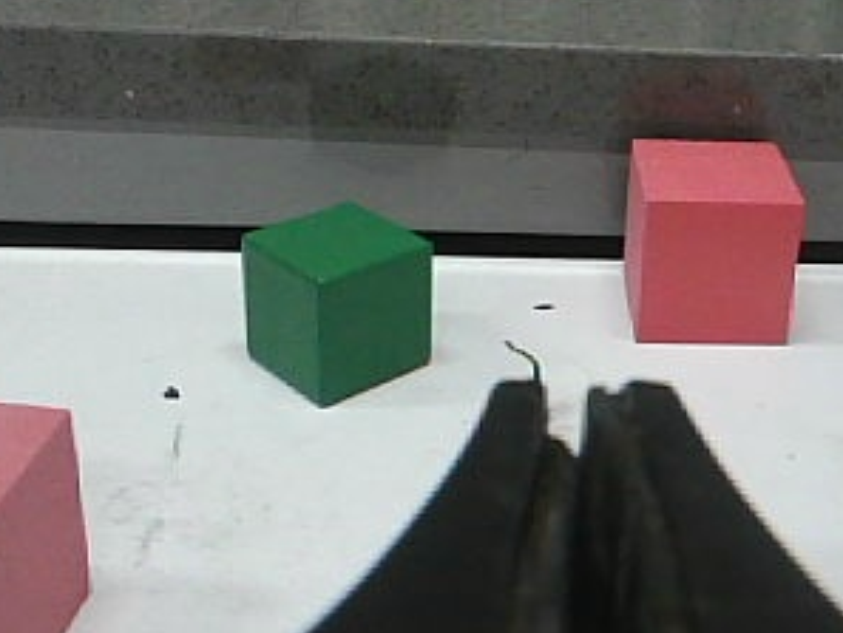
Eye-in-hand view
How wide is the green cube at x=333, y=279, for grasping purposes (centimeters)?
=> About 6.4 centimetres, judging by the image.
Range to the green cube at x=333, y=279 (centimeters)?
=> Depth: 46.3 centimetres.
